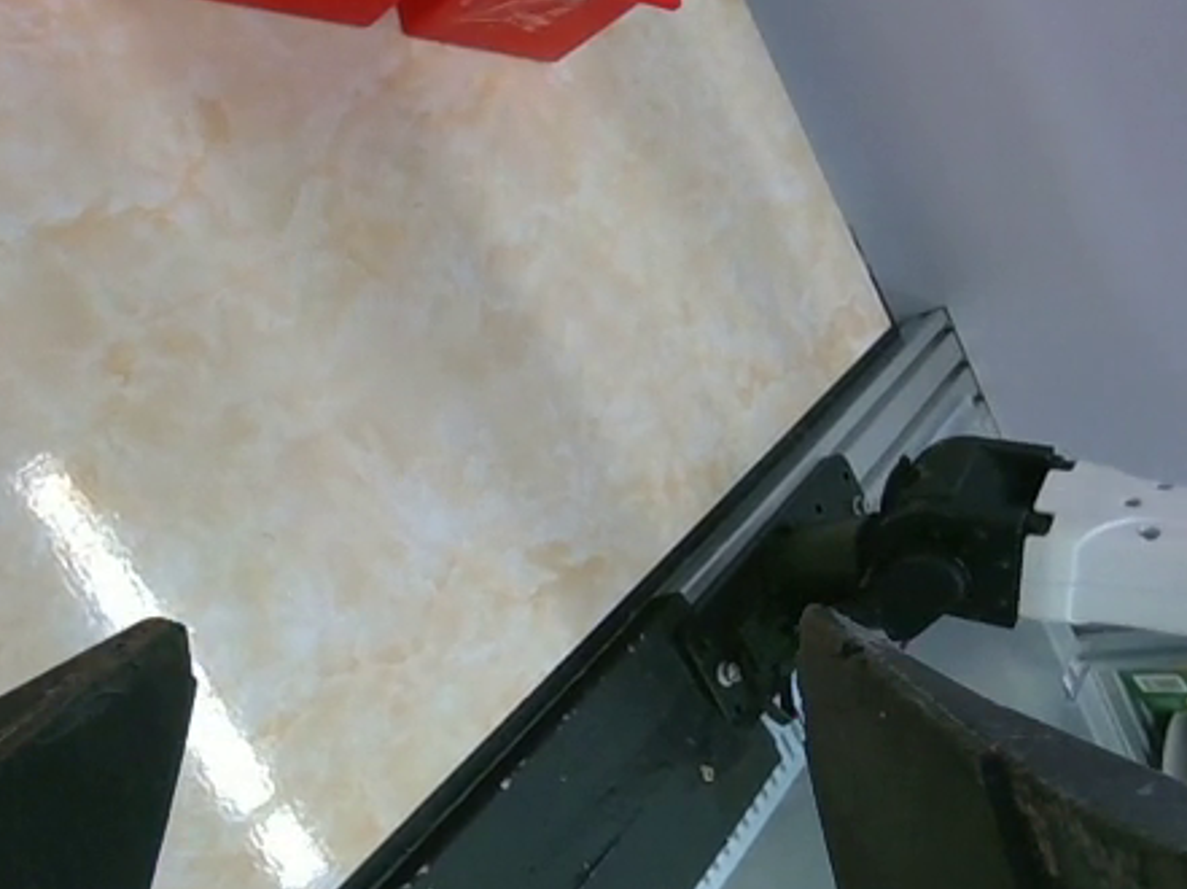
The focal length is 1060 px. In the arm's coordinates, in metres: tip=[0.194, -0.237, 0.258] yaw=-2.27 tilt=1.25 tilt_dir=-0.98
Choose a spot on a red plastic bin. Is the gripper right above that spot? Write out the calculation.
Red plastic bin: at (536, 4)
Where the gripper would land: (17, 730)
Error right in the image ≈ 0.167 m
Error up in the image ≈ 0.325 m
Image right, in the arm's axes = (cos(yaw), sin(yaw)) = (cos(-2.27), sin(-2.27)) = (-0.644, -0.765)
Image up, in the arm's axes = (-sin(yaw), cos(yaw)) = (0.765, -0.644)
Move = error right * image right + error up * image up = 0.167 * (-0.644, -0.765) + 0.325 * (0.765, -0.644) = (0.141, -0.337) m
New position = tip + move = (0.194, -0.237) + (0.141, -0.337) = (0.335, -0.574) m
Length of the move = sqrt(0.141^2 + (-0.337)^2) = 0.365 m
Lined up (within 0.02 m)? 0.365 >= 0.02, so no
